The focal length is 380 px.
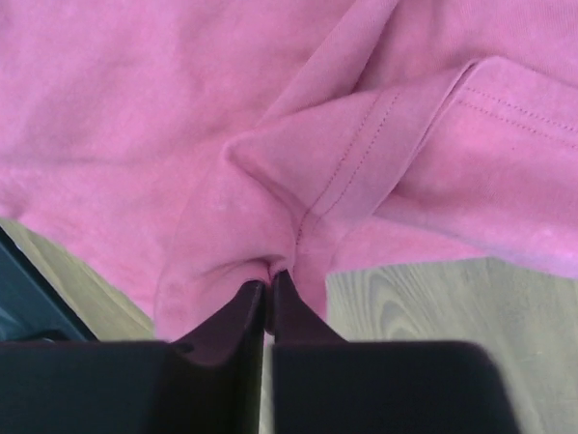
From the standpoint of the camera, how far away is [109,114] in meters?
0.175

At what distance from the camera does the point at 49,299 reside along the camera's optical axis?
0.794 ft

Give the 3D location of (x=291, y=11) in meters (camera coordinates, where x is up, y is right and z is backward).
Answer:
(0.081, 0.001, -0.149)

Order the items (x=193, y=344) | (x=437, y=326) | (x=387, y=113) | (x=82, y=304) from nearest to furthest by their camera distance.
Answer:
(x=193, y=344) < (x=387, y=113) < (x=437, y=326) < (x=82, y=304)

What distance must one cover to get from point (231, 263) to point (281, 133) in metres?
0.051

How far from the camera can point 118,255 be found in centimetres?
21.3

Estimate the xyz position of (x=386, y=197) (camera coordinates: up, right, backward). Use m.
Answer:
(0.008, 0.041, -0.160)

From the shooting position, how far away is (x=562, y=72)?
149 millimetres

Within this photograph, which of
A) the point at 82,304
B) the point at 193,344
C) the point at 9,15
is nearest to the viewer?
the point at 193,344

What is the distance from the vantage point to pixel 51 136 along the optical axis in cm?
18.1

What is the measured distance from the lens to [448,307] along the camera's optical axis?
0.208 meters

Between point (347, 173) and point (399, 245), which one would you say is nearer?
point (347, 173)

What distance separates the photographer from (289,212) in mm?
151

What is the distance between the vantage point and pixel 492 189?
0.152m

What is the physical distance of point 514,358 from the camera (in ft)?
0.721

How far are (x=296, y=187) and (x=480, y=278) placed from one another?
0.118 metres

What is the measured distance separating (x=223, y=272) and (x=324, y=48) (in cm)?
9.0

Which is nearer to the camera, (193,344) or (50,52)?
(193,344)

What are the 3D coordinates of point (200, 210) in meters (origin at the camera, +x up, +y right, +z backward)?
(0.003, -0.034, -0.144)

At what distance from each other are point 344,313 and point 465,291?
67mm

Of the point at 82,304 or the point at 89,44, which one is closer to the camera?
the point at 89,44

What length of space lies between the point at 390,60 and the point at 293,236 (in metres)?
0.079

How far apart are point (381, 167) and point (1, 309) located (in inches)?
10.42
